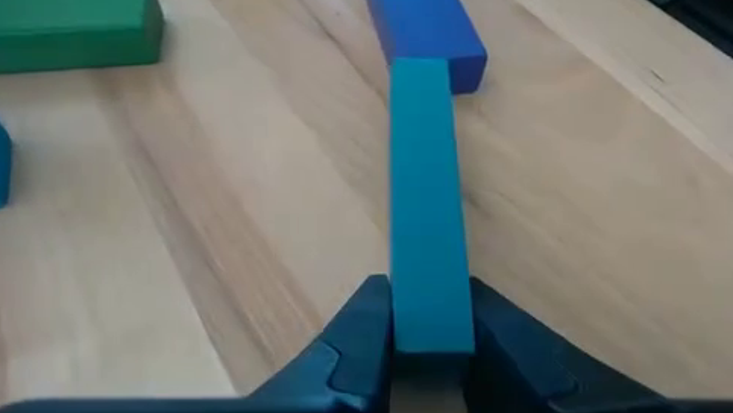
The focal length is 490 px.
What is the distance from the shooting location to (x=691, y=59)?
0.16 metres

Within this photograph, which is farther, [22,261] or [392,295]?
[22,261]

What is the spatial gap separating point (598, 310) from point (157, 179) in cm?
11.0

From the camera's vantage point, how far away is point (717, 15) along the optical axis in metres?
0.17

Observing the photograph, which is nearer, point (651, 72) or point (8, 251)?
point (8, 251)

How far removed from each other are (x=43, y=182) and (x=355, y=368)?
3.91 inches

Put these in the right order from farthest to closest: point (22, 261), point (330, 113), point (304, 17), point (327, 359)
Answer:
point (304, 17), point (330, 113), point (22, 261), point (327, 359)

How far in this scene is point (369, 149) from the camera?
0.13m

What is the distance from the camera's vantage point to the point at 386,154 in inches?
5.17

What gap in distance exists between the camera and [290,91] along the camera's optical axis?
0.14 meters

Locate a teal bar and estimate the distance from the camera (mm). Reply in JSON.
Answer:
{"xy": [428, 189], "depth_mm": 99}

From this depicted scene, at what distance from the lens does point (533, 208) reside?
0.407 ft

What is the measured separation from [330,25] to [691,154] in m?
0.12

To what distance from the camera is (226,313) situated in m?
0.10

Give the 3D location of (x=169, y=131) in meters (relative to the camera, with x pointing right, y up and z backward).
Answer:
(-0.052, 0.020, -0.132)

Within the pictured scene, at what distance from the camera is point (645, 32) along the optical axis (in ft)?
0.55

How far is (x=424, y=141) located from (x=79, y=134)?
0.299 ft

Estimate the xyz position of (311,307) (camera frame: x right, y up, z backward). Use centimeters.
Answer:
(-1.2, -2.2, -10.7)
